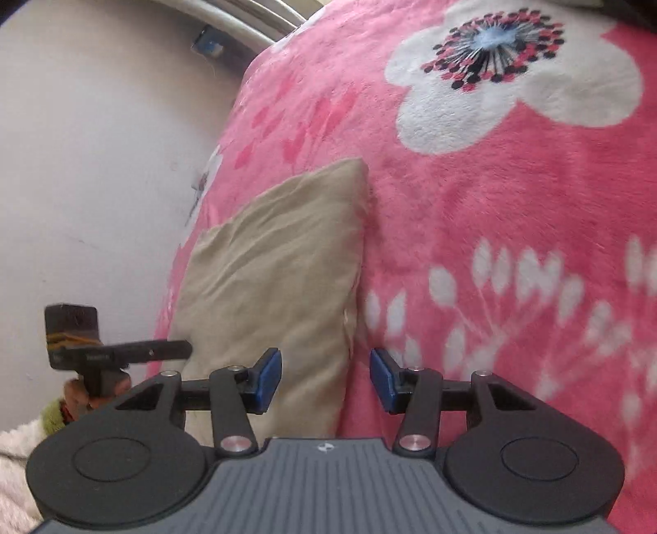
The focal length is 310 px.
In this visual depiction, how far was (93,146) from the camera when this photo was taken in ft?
2.942

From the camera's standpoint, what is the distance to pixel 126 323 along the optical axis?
1.044 m

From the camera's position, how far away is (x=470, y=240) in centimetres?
13.8

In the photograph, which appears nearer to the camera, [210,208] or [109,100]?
[210,208]

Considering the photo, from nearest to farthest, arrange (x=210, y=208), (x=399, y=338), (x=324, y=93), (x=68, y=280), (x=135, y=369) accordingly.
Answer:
(x=399, y=338), (x=324, y=93), (x=210, y=208), (x=68, y=280), (x=135, y=369)

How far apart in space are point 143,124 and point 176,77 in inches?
12.86

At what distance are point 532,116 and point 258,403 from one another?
0.197 metres

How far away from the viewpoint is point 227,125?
1.937ft

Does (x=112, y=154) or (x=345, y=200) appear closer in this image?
(x=345, y=200)

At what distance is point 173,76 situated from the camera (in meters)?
1.113

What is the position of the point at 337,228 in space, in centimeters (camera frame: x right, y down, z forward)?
(0.5, -3.2, 18.2)

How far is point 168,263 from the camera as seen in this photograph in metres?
1.183

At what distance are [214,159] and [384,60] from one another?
0.415 meters

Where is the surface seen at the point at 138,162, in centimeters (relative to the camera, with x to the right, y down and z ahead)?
(-81.3, -51.7, 106.0)

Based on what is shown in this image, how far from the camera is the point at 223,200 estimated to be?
1.338ft

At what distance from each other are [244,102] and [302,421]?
649mm

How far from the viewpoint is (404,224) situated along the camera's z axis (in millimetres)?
171

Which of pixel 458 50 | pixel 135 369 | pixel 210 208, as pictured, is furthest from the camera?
pixel 135 369

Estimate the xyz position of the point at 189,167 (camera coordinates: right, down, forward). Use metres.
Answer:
(-0.640, -0.530, 1.235)

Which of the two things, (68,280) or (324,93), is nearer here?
(324,93)

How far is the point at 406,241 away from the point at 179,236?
50.08 inches

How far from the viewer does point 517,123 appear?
13.3 cm

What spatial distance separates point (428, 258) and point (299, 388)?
3.85 inches
